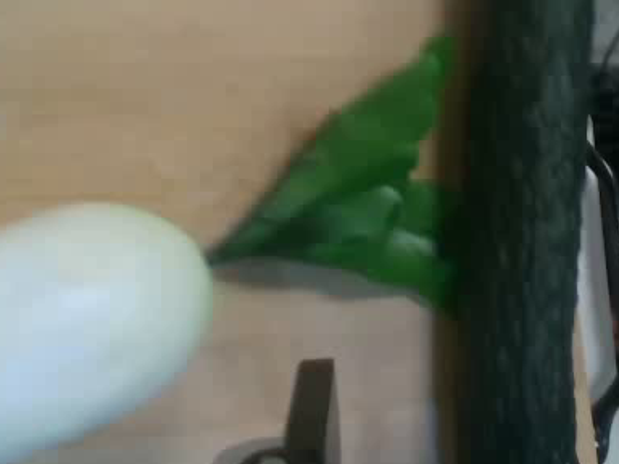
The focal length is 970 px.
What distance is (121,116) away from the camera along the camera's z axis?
0.291 meters

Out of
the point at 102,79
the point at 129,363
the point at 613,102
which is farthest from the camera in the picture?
the point at 613,102

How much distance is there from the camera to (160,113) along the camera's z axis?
293 mm

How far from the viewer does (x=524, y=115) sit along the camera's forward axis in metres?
0.261

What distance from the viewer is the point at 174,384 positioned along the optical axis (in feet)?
0.934

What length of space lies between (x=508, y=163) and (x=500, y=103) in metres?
0.017

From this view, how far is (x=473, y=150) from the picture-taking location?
0.275 m

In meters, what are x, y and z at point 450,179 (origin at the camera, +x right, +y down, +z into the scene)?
(0.043, -0.016, 0.296)

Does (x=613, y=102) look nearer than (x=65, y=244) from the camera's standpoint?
No

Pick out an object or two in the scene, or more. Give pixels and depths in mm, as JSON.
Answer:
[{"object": "long dark cucumber", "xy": [529, 200], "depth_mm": 260}, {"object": "radish", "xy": [12, 356], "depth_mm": 229}]

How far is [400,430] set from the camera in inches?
11.56

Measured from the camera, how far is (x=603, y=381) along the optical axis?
1.017 feet

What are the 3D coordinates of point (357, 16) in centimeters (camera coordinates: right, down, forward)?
(1.5, -6.8, 30.5)

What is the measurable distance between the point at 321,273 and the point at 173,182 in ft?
0.169

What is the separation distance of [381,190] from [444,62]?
4.1cm

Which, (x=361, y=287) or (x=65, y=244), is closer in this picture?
(x=65, y=244)

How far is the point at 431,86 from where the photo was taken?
27.2 centimetres
